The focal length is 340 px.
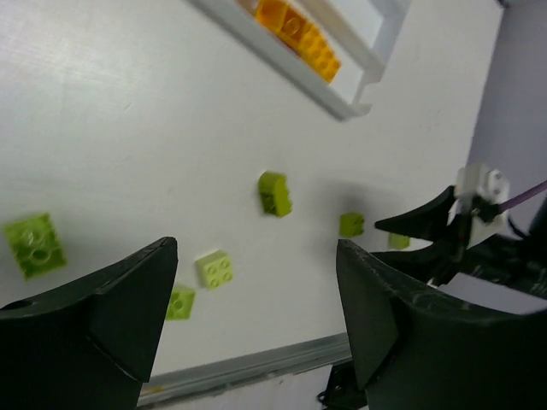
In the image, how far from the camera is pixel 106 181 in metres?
0.293

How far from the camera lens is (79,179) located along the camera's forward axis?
0.918 feet

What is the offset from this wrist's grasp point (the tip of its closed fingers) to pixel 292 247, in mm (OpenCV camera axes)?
(39, 35, 298)

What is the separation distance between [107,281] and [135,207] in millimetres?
233

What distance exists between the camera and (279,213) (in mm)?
381

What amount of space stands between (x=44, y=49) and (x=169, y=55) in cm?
9.7

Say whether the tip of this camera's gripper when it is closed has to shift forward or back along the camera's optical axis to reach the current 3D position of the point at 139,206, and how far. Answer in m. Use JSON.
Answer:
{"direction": "forward", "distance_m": 0.165}

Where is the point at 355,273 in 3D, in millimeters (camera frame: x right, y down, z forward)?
(30, 23, 116)

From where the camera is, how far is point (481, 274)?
0.367 m

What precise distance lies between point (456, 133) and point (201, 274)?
0.586 metres

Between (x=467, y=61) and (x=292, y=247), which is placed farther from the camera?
(x=467, y=61)

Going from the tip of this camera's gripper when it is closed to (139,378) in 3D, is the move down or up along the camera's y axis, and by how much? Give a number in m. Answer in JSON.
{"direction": "down", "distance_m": 0.039}

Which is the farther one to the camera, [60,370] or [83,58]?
[83,58]

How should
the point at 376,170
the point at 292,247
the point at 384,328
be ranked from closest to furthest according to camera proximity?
1. the point at 384,328
2. the point at 292,247
3. the point at 376,170

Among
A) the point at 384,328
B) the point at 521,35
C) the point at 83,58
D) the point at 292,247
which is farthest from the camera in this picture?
the point at 521,35

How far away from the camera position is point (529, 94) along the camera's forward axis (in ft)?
2.270

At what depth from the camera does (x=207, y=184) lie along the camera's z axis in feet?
1.157

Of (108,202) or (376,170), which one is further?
(376,170)

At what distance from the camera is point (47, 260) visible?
0.258 meters

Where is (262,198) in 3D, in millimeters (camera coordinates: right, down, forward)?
(-5, -11, 398)

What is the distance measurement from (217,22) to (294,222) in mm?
245

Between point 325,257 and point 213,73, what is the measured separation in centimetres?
29.5

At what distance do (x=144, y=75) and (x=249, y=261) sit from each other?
23.2cm

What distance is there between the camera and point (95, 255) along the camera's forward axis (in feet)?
0.980

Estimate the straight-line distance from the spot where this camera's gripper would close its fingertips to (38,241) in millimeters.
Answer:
197

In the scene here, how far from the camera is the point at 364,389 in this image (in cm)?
10.6

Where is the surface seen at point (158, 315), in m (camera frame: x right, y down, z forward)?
(-0.041, 0.041, 0.127)
